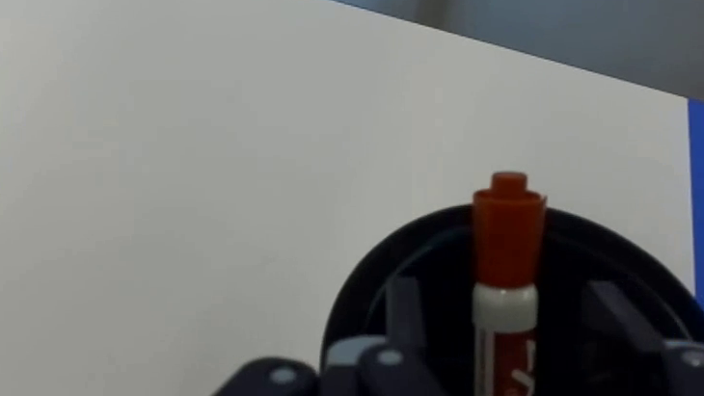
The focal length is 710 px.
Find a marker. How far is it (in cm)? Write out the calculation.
Pixel: (508, 206)
Edges: (473, 317), (536, 317)
Span in the image = 536 - 473 = 63 px
True span ~ 1.6 cm
Distance from the camera = focal length * true span / span in the image = 710 * 1.6 / 63 = 18.0 cm
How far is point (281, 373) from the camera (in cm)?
11.7
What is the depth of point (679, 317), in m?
0.185
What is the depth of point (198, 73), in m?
0.330
